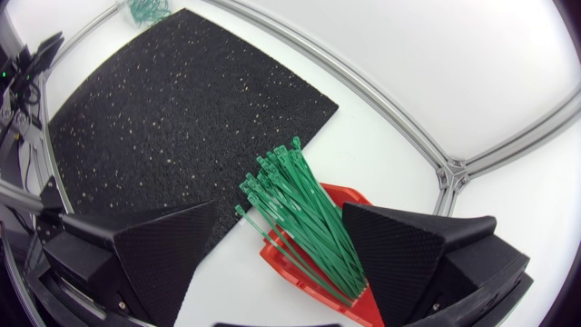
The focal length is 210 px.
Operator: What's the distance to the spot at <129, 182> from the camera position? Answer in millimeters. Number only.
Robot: 311
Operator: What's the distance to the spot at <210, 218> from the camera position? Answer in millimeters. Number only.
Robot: 105
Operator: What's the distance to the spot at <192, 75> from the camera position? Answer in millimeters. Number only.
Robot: 412
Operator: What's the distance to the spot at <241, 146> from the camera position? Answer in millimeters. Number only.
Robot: 371
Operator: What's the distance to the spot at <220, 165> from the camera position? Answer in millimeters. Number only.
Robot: 353
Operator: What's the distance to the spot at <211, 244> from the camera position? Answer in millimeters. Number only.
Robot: 303
